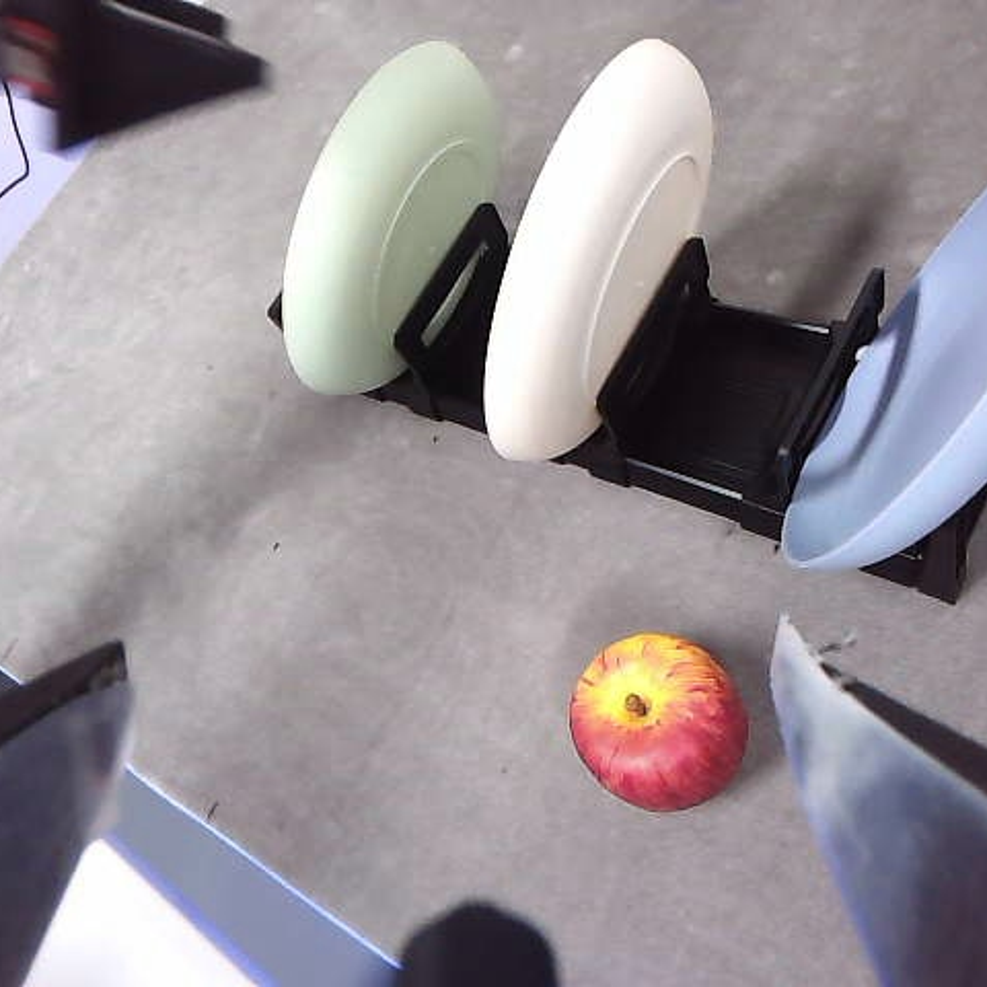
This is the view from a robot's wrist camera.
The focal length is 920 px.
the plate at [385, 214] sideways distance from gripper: Left by 1.4 inches
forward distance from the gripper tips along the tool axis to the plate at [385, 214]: 13.8 inches
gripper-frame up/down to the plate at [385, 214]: Up by 1.4 inches
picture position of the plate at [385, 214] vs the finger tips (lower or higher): Higher
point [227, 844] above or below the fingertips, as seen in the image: Below
